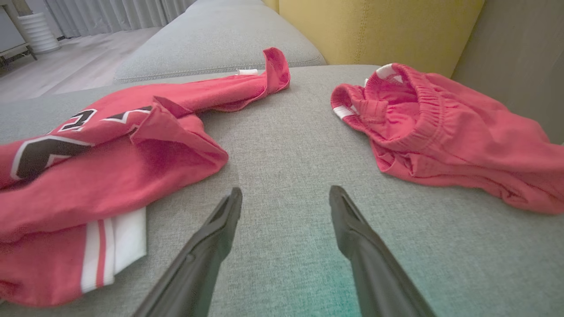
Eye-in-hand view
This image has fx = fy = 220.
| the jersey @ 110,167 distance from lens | 147 millimeters. |
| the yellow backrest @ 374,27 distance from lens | 459 millimeters. |
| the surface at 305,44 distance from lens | 595 millimeters. |
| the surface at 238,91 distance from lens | 233 millimeters. |
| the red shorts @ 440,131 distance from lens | 146 millimeters. |
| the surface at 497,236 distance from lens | 138 millimeters. |
